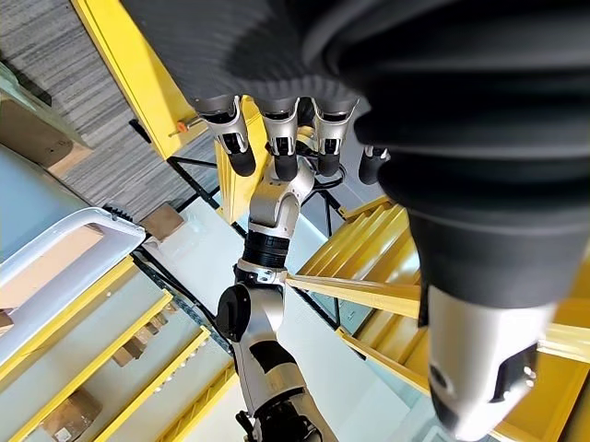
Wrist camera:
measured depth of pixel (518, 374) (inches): 3
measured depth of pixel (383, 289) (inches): 20
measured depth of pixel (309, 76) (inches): 3
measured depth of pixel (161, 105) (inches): 40
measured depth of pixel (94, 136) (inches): 48
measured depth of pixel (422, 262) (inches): 3
